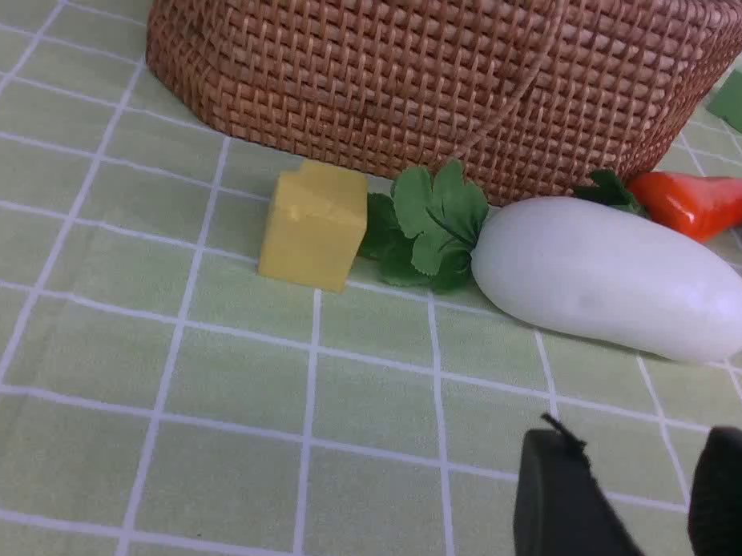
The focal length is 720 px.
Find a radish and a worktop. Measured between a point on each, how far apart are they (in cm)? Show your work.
Radish: pixel (611, 277), depth ≈ 27.1 cm
Worktop: pixel (78, 360), depth ≈ 21.8 cm
Gap across the image ≈ 18.1 cm
Depth gap = 27.1 − 21.8 = 5.3 cm
Total distance = √(gap across the image² + depth gap²) = √(18.1² + 5.3²) = 18.9 cm
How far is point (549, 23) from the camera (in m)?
0.276
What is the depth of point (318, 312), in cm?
27.0
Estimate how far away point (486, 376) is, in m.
0.279
